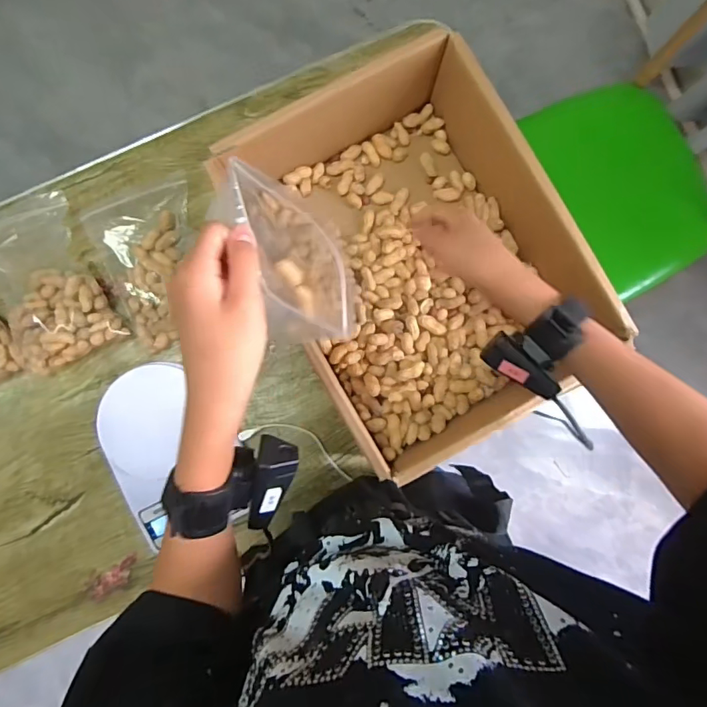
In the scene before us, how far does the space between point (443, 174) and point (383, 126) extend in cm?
9.9

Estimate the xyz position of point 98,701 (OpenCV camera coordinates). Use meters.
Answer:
(-0.146, 0.199, 0.278)

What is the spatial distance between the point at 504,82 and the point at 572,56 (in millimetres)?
207

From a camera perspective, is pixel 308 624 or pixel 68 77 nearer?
pixel 308 624

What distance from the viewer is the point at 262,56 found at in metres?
1.493

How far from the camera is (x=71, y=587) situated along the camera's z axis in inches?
24.32

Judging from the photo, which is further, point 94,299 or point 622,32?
point 622,32

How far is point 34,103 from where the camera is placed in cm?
136.6

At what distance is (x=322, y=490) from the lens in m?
0.619

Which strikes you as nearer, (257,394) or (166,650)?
(166,650)

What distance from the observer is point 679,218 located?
1.028m

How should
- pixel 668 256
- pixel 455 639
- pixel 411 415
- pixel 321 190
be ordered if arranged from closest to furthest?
1. pixel 455 639
2. pixel 411 415
3. pixel 321 190
4. pixel 668 256

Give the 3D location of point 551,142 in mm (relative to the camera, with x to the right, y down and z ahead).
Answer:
(460, -491, 1126)

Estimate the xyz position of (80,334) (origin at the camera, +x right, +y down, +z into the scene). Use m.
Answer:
(-0.334, -0.023, 0.593)

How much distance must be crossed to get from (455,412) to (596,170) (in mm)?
840

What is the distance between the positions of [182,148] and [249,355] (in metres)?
0.490

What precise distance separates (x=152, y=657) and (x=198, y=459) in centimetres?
12.5

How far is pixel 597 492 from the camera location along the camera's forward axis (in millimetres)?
1376

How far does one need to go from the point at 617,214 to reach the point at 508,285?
902 mm

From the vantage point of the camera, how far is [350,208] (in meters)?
0.622

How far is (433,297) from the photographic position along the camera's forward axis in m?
0.610

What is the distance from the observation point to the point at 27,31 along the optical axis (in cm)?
135.1

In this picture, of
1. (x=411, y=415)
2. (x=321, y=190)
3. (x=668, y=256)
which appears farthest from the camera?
(x=668, y=256)
